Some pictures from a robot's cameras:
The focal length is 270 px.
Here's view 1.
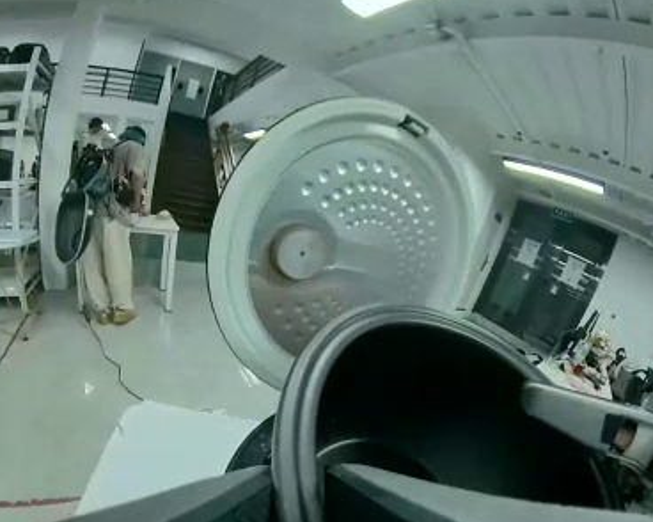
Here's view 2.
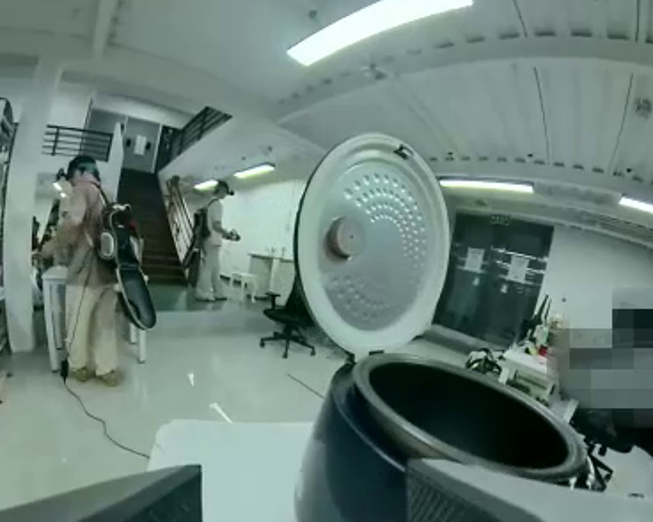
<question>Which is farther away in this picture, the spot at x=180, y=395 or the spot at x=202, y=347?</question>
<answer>spot at x=202, y=347</answer>
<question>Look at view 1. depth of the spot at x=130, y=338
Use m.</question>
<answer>1.58</answer>
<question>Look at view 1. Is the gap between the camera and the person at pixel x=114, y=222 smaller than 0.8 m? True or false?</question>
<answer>false</answer>
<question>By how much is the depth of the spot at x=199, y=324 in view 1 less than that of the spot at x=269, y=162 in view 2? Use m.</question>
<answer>2.40</answer>
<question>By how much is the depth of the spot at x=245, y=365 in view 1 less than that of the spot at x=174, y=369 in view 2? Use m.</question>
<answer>1.69</answer>
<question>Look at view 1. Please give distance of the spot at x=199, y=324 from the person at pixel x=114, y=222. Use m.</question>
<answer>1.05</answer>
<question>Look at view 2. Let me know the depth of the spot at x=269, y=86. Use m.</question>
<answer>2.81</answer>
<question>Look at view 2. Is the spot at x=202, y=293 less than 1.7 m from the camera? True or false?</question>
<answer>false</answer>
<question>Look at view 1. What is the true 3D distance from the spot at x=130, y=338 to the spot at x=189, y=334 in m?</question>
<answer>0.45</answer>
